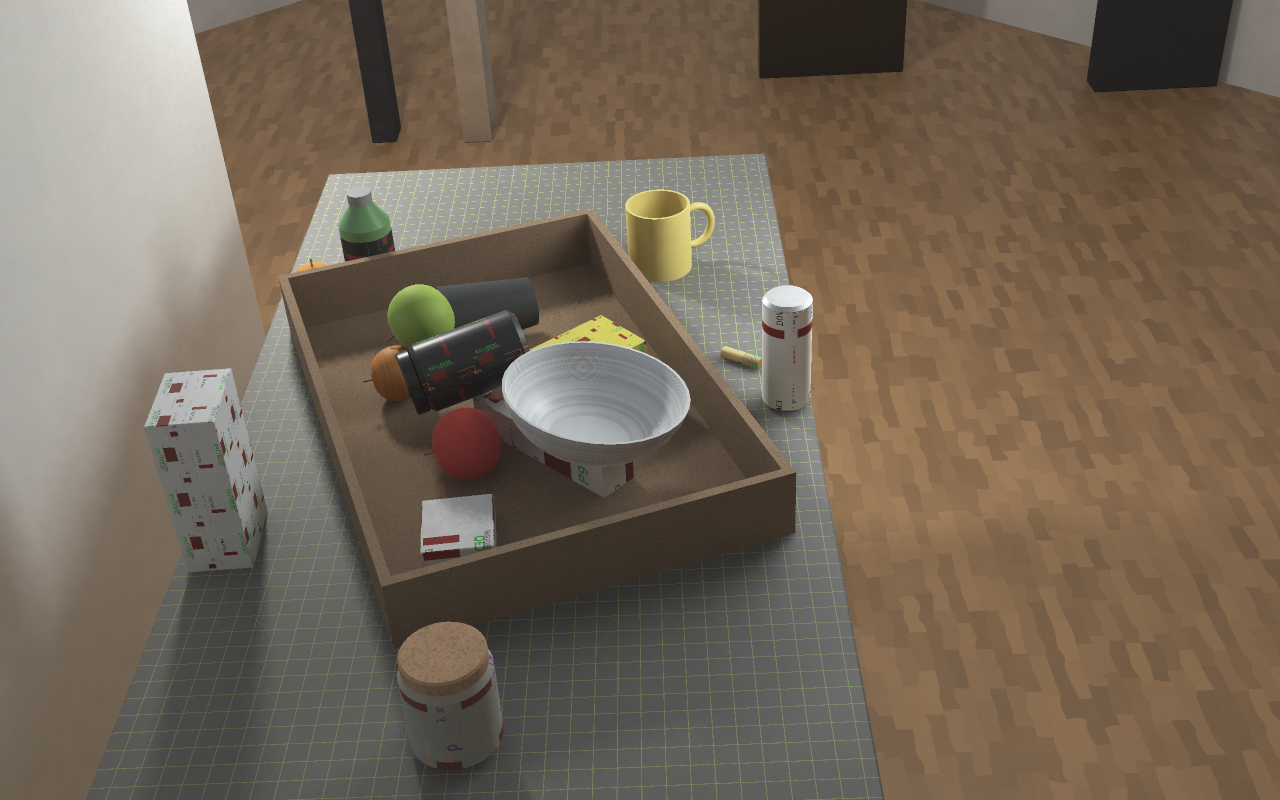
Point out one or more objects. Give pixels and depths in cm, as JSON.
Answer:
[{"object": "mug", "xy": [663, 233], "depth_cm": 177.0}, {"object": "jar", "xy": [449, 695], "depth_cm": 112.4}]

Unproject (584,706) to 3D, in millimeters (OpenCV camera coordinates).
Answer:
(-48, 263, 1223)

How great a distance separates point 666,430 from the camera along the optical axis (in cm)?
137.8

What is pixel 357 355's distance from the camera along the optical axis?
169.6cm

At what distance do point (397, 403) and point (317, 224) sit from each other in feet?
1.590

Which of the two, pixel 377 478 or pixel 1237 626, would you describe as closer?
pixel 377 478

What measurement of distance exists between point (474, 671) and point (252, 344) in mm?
1228

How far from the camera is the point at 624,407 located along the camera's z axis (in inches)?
58.84

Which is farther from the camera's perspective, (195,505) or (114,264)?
(114,264)

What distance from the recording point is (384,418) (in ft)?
5.203

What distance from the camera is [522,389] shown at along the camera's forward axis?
1461 mm

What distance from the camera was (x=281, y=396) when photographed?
163.7cm

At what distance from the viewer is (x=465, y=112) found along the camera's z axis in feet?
11.741

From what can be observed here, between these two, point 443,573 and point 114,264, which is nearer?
point 443,573

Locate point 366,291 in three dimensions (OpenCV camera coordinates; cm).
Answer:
(-33.7, -13.4, 175.8)

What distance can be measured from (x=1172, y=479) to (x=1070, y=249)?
31.16 inches

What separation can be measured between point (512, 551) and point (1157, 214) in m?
2.308

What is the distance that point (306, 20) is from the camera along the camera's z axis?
443.8 cm
